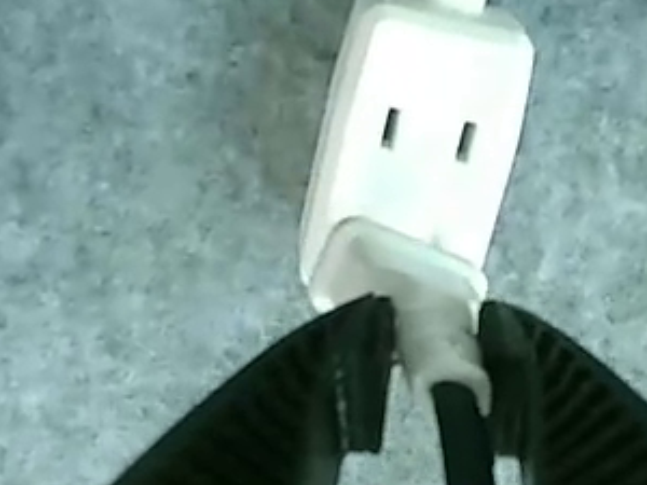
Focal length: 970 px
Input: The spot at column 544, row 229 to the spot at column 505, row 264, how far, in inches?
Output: 0.3in.
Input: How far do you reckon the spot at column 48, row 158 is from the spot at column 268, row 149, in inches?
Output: 1.2in.
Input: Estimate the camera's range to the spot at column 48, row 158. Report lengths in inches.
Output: 5.5in.
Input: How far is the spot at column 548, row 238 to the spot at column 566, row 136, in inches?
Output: 0.6in.
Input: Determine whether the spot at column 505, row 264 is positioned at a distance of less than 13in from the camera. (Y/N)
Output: Y.
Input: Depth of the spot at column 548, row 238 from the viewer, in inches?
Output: 5.5in.
